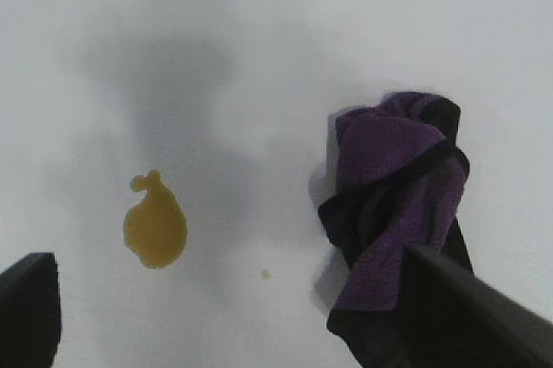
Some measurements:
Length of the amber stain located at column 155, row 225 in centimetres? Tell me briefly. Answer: Estimated 5.8cm.
